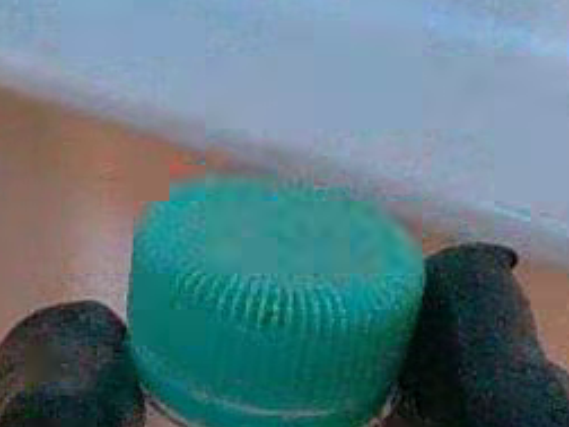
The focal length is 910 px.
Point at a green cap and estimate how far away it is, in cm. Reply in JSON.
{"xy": [274, 292], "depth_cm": 8.4}
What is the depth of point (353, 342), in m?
0.085
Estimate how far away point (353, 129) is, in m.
0.146
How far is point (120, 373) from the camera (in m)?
0.089
